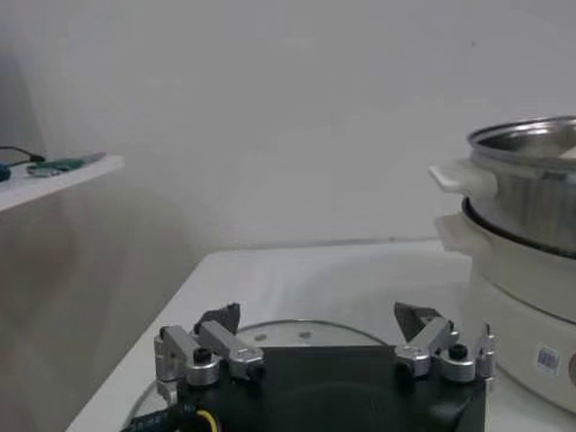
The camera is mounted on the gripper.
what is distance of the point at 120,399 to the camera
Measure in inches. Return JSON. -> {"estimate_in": 16}
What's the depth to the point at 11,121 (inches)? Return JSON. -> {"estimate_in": 30}
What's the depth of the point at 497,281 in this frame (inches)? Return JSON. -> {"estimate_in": 14}
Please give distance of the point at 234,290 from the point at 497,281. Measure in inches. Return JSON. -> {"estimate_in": 15}
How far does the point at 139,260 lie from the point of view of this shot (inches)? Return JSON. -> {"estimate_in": 32}
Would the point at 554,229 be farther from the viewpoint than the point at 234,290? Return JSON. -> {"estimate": false}
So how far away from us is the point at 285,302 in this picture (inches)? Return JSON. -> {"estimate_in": 22}
